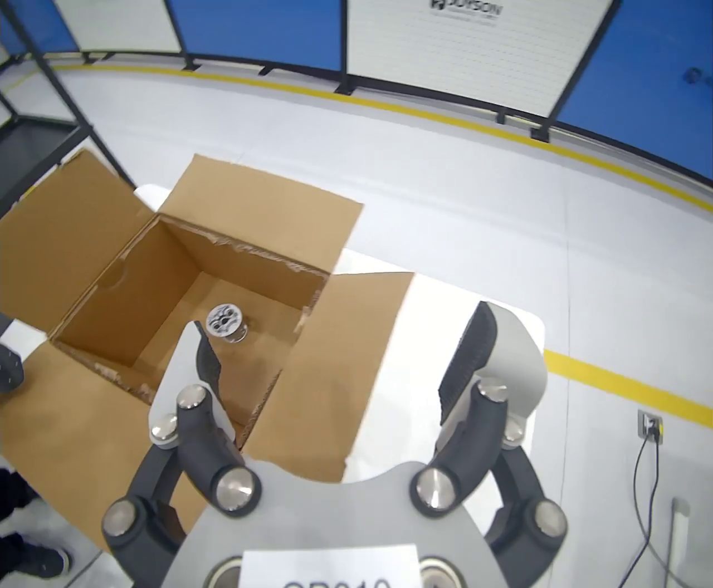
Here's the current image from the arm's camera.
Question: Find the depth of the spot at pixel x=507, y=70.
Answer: About 163.1cm.

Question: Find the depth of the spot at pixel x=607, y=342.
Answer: About 115.0cm.

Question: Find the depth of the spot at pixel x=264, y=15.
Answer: About 180.8cm.

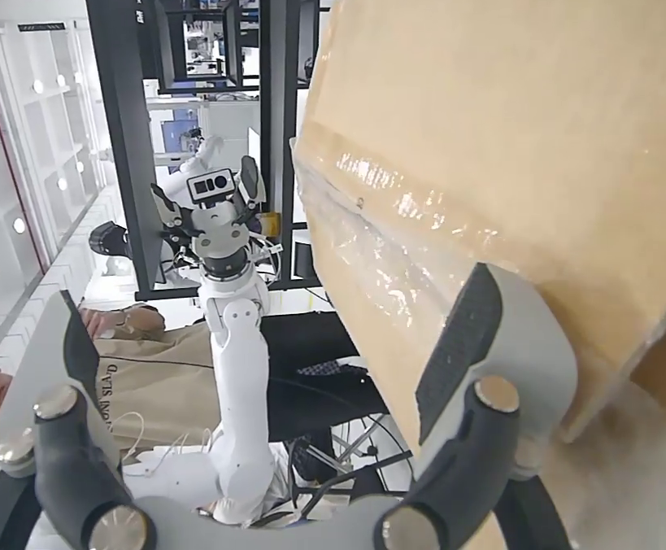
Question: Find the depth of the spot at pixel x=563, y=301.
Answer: About 9.6cm.

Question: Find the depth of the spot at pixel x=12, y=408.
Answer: About 7.3cm.

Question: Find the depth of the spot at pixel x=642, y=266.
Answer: About 8.4cm.

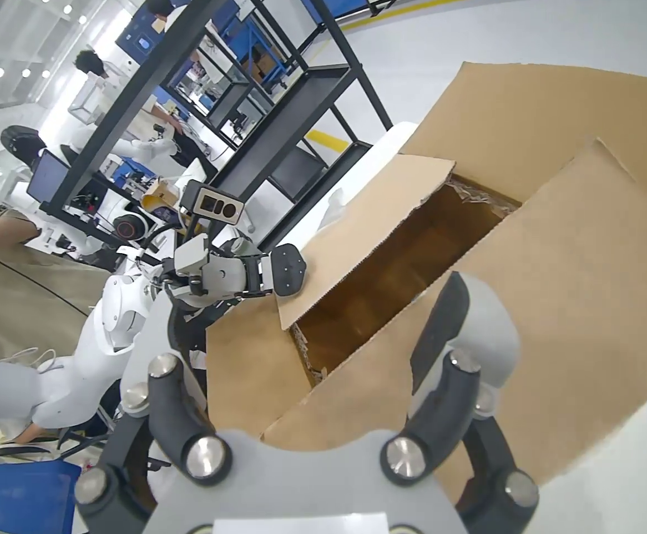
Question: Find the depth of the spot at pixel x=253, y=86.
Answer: About 142.7cm.

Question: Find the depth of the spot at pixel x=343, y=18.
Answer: About 333.9cm.

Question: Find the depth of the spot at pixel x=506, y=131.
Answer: About 23.2cm.

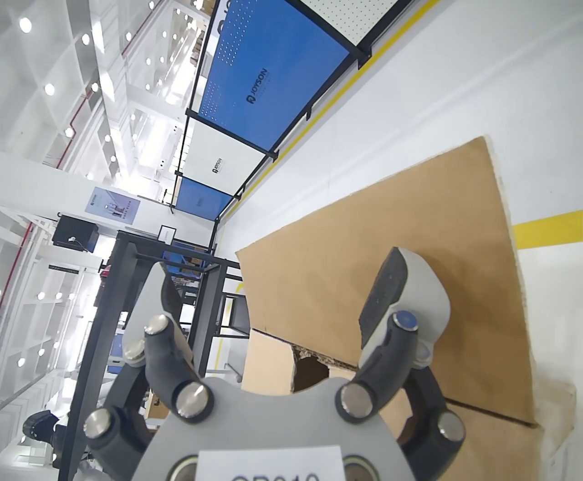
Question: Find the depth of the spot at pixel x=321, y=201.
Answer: About 172.7cm.

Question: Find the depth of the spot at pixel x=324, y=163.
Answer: About 186.4cm.

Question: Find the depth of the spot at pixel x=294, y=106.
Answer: About 227.3cm.

